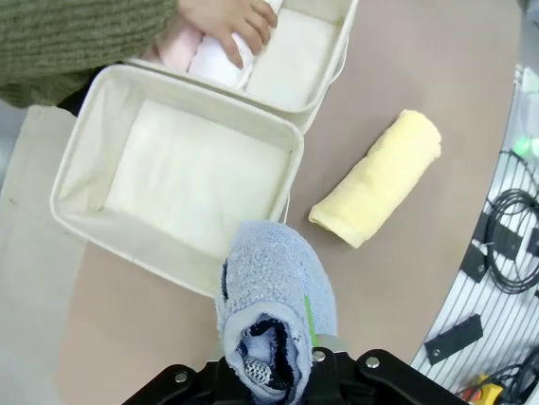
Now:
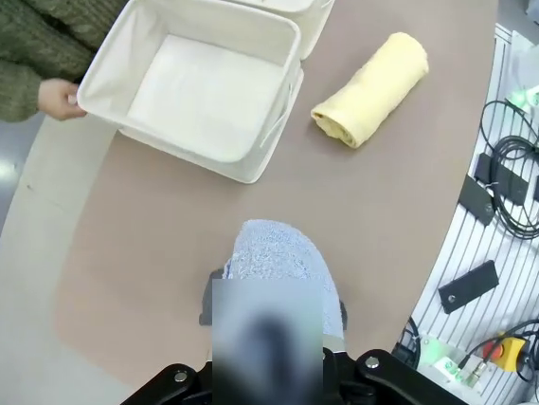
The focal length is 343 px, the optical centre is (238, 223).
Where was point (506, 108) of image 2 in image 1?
[510, 158]
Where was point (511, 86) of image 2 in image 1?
[517, 134]
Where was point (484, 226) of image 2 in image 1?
[474, 283]
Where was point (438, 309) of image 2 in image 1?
[422, 361]
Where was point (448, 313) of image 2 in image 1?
[432, 364]
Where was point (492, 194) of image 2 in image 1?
[485, 253]
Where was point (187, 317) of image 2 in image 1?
hidden
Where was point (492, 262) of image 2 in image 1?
[478, 316]
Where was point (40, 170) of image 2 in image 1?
[21, 183]
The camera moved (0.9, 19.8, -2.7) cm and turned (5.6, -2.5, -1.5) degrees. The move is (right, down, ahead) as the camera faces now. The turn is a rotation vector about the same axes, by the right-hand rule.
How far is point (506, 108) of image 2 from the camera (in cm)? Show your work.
Match in image 1: (510, 158)
Lens distortion: too large to triangulate
Depth by eye ≈ 60.8 cm
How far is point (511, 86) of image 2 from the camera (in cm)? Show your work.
Match in image 1: (517, 134)
Lens distortion: too large to triangulate
Depth by eye ≈ 60.3 cm
